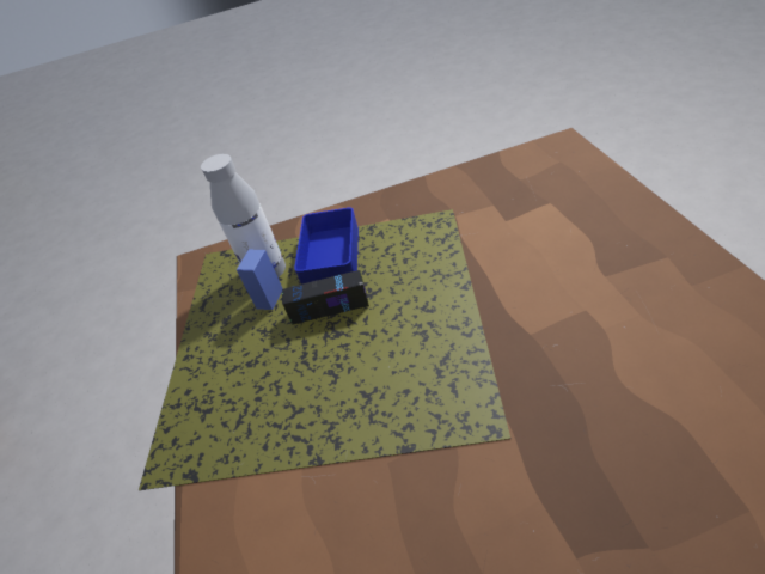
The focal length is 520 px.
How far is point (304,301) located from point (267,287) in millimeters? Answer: 52 mm
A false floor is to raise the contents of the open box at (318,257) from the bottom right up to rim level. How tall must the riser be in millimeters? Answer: 27 mm
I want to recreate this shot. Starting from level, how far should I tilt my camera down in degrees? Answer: 44°
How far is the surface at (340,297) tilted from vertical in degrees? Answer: 1°
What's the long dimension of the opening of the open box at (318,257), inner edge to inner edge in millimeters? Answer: 96 mm
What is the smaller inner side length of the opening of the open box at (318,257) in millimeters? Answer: 58 mm
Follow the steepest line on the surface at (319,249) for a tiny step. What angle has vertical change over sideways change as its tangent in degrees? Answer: 0°
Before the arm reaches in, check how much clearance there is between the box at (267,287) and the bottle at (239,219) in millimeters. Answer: 9 mm
